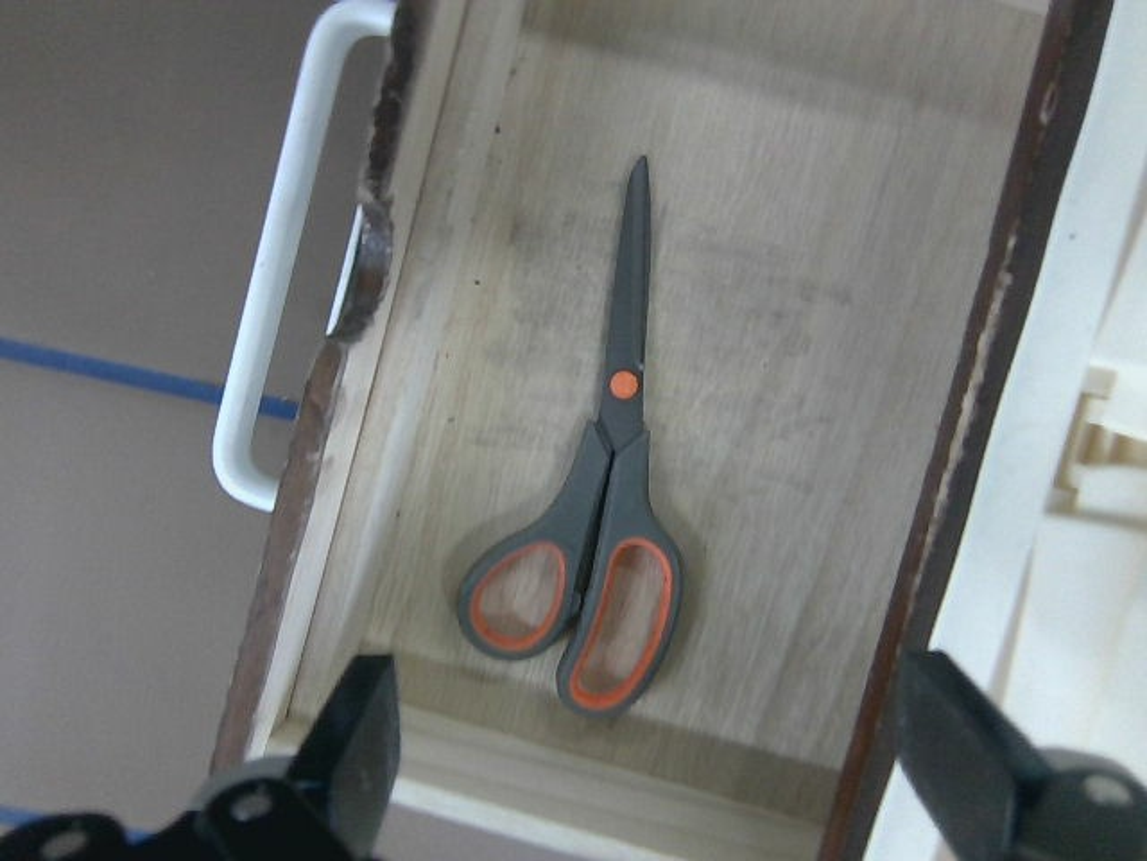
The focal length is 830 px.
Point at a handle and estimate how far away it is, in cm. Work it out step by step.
Pixel: (615, 653)
Edges: (594, 566), (680, 589)
Apparent size = √((680 - 594)² + (589 - 566)²) = 89 px
Actual size ≈ 3.1 cm
Distance = focal length × actual size / apparent size = 830 × 3.1 / 89 = 28.9 cm
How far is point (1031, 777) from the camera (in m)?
0.11
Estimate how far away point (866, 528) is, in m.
0.29
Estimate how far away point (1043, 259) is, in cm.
19.4
